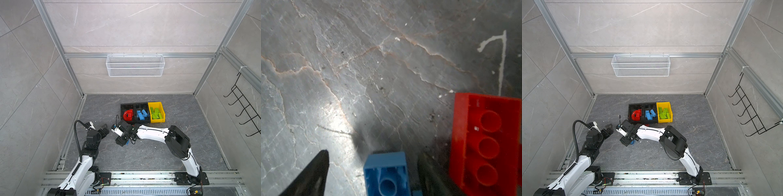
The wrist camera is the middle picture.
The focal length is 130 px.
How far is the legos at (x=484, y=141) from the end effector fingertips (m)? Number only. 0.077
